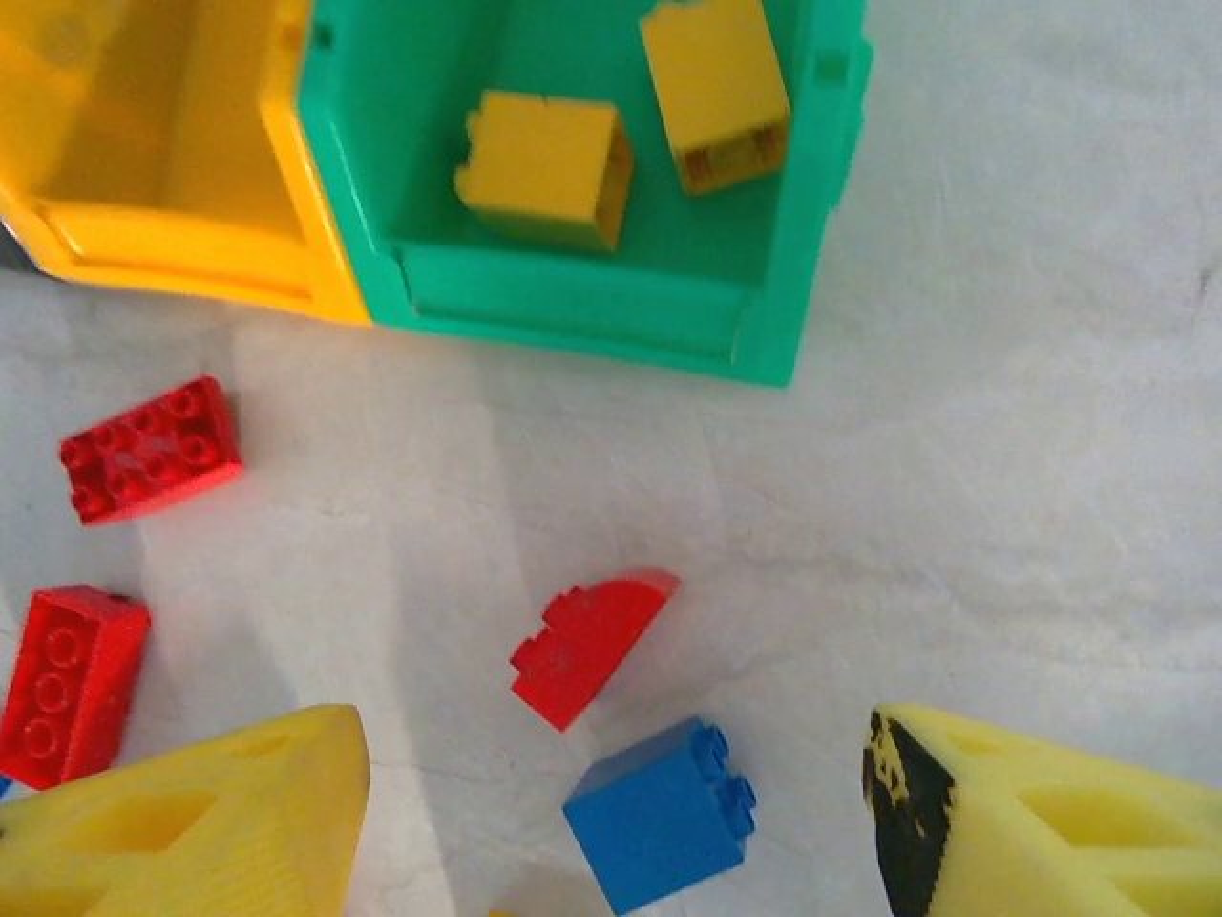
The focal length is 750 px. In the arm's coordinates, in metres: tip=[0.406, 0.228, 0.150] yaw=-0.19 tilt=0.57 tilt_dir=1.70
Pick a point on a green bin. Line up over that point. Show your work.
Green bin: at (573, 316)
Spot straight below the gripper: (702, 612)
Offset right in the picture ≈ -0.029 m
Offset up in the picture ≈ 0.082 m
Picture right, in the arm's axes = (cos(yaw), sin(yaw)) = (cos(-0.19), sin(-0.19)) = (0.982, -0.189)
Picture up, in the arm's axes = (-sin(yaw), cos(yaw)) = (0.189, 0.982)
Move = offset right × picture right + offset up × picture up = -0.029 × (0.982, -0.189) + 0.082 × (0.189, 0.982) = (-0.013, 0.086) m
Target = tip + move = (0.406, 0.228) + (-0.013, 0.086) = (0.393, 0.314) m
Distance to move = √((-0.013)² + 0.086²) = 0.087 m
Lined up before the move (within 0.02 m)? 0.087 ≥ 0.02, so no
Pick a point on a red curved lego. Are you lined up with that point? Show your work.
Red curved lego: at (589, 650)
Spot straight below the gripper: (702, 612)
Offset right in the picture ≈ -0.028 m
Offset up in the picture ≈ -0.006 m
Picture right, in the arm's axes = (cos(yaw), sin(yaw)) = (cos(-0.19), sin(-0.19)) = (0.982, -0.189)
Picture up, in the arm's axes = (-sin(yaw), cos(yaw)) = (0.189, 0.982)
Move = offset right × picture right + offset up × picture up = -0.028 × (0.982, -0.189) + (-0.006) × (0.189, 0.982) = (-0.029, -0.001) m
Target = tip + move = (0.406, 0.228) + (-0.029, -0.001) = (0.377, 0.227) m
Distance to move = √((-0.029)² + (-0.001)²) = 0.029 m
Lined up (within 0.02 m)? 0.029 ≥ 0.02, so no
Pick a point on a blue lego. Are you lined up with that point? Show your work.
Blue lego: at (663, 812)
Spot straight below the gripper: (702, 612)
Offset right in the picture ≈ -0.009 m
Offset up in the picture ≈ -0.049 m
Picture right, in the arm's axes = (cos(yaw), sin(yaw)) = (cos(-0.19), sin(-0.19)) = (0.982, -0.189)
Picture up, in the arm's axes = (-sin(yaw), cos(yaw)) = (0.189, 0.982)
Move = offset right × picture right + offset up × picture up = -0.009 × (0.982, -0.189) + (-0.049) × (0.189, 0.982) = (-0.018, -0.046) m
Target = tip + move = (0.406, 0.228) + (-0.018, -0.046) = (0.388, 0.182) m
Distance to move = √((-0.018)² + (-0.046)²) = 0.049 m
Lined up (within 0.02 m)? 0.049 ≥ 0.02, so no
